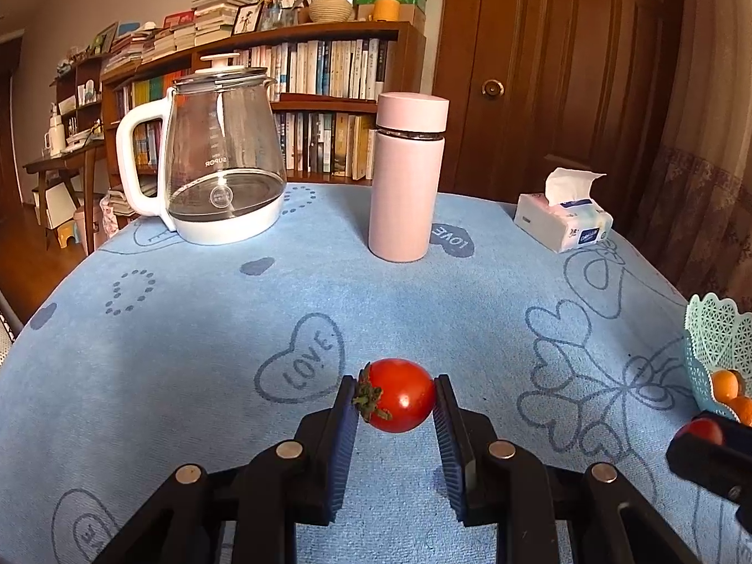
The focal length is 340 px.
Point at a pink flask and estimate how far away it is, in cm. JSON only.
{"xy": [409, 143], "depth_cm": 26.7}
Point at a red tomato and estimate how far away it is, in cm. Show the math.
Pixel: (393, 398)
Edges: (385, 431), (405, 360)
Apparent size = sqrt((405 - 385)^2 + (431 - 360)^2) = 74 px
Physical size: about 2.5 cm
Depth = focal length * physical size / apparent size = 340 * 2.5 / 74 = 11.5 cm
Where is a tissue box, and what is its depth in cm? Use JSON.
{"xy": [575, 223], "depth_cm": 37.9}
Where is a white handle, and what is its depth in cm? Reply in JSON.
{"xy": [160, 108], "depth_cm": 25.0}
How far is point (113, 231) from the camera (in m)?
1.415
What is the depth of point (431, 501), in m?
0.155
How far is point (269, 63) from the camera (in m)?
0.910
